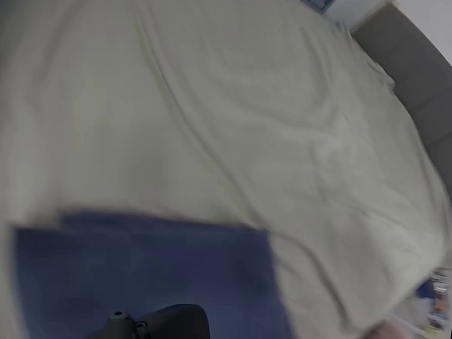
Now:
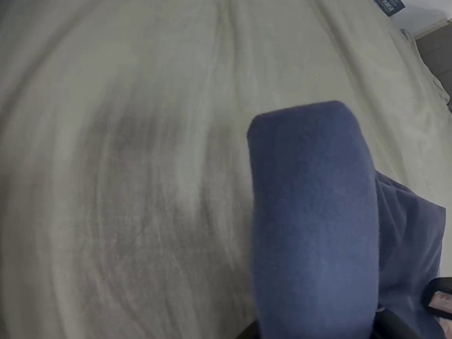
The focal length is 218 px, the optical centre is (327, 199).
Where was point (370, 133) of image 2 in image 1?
[188, 165]
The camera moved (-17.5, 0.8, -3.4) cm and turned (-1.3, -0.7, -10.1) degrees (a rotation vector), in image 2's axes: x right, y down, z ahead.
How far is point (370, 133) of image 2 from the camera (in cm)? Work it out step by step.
In image 1: (188, 165)
Lens distortion: too large to triangulate
Depth by eye ≈ 22.4 cm
